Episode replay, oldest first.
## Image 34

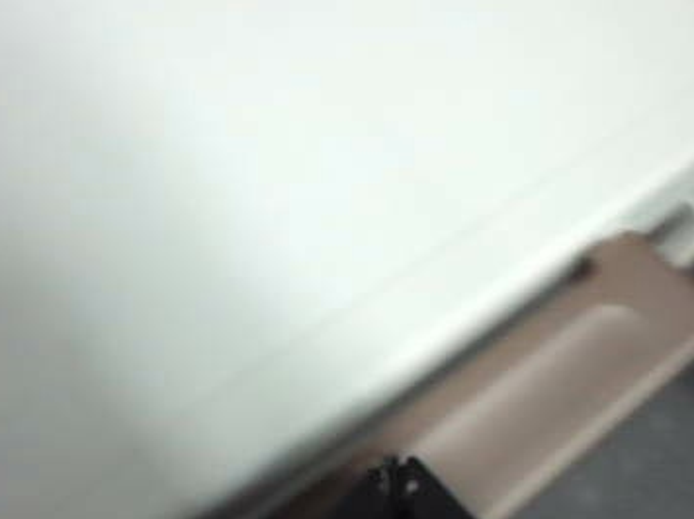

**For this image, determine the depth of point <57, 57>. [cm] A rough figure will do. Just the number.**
16

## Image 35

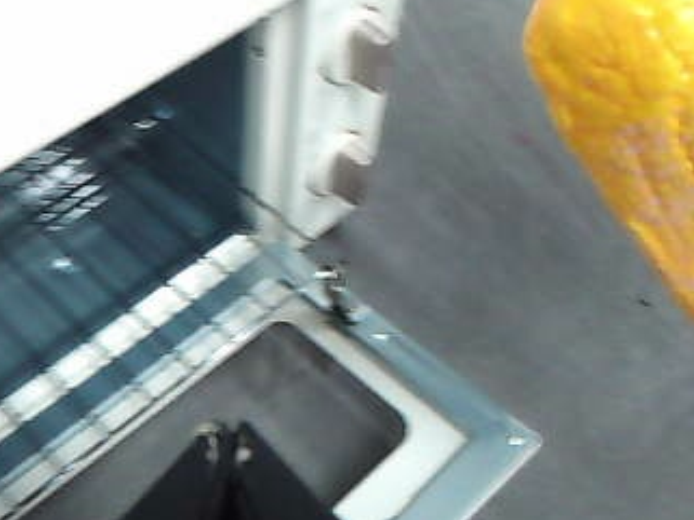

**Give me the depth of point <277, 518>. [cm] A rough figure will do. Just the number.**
10

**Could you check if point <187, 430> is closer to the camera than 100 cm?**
Yes.

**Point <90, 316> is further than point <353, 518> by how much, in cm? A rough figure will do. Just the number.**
7

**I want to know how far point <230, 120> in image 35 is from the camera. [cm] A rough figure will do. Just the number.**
46

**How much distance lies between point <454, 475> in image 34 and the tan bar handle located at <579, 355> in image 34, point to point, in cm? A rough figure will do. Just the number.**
3

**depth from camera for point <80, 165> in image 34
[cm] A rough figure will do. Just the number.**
15

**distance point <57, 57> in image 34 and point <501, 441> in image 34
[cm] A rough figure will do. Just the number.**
10

